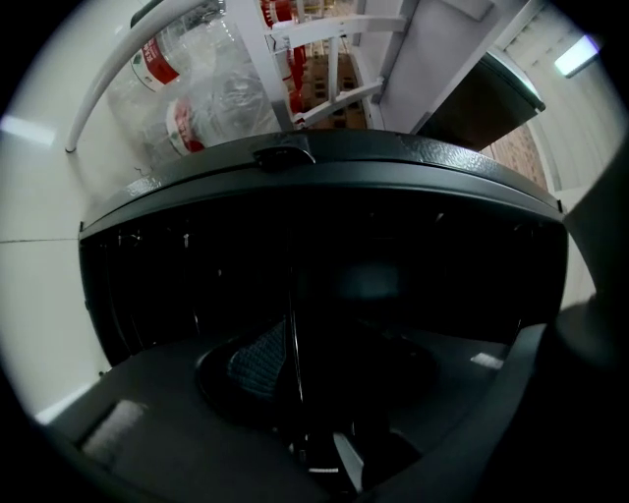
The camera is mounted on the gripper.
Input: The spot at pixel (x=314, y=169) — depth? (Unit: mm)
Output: 62 mm
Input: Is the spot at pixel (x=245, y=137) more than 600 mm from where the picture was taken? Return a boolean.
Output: False
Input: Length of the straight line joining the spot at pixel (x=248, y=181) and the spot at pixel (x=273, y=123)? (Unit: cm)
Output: 35.1 cm
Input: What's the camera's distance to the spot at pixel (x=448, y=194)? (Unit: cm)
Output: 7.3 cm
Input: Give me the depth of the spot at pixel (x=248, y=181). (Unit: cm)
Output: 6.3 cm
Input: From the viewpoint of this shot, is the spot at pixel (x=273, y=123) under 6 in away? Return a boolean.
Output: False
